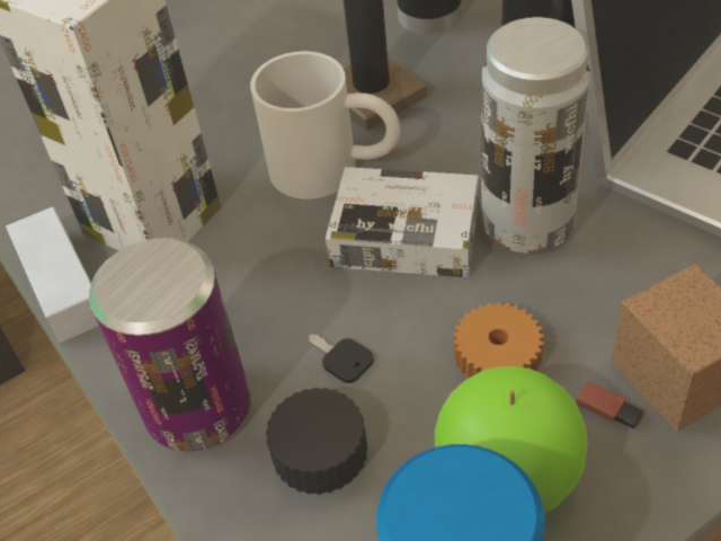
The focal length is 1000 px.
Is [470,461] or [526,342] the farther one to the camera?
[526,342]

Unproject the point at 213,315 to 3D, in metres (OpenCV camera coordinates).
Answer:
(-0.077, 0.023, 0.532)

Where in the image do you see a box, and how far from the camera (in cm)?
(403, 222), 66.7 cm

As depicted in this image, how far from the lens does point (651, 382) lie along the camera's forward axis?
1.901 ft

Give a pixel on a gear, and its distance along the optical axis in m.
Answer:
(497, 339), 0.625 m

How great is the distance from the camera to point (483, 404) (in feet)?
1.692

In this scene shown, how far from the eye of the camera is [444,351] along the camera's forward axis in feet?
2.071

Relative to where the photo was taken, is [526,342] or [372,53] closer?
[526,342]

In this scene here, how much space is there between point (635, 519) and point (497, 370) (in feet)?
0.371

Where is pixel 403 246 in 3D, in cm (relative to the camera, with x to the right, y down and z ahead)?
(2.8, -1.6, 65.6)

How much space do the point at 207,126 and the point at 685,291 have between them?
15.73 inches

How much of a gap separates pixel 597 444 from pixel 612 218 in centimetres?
18.3

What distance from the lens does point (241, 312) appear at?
2.186 feet

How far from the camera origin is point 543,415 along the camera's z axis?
0.509 meters

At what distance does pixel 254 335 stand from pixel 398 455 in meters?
0.132

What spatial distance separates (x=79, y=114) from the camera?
60.9 centimetres

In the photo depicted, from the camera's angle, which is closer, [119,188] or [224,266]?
[119,188]

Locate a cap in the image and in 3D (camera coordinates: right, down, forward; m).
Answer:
(317, 441), at (-0.024, 0.096, 0.567)

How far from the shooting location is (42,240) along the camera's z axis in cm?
68.6

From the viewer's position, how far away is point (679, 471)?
1.842ft

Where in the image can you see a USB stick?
[607, 405]
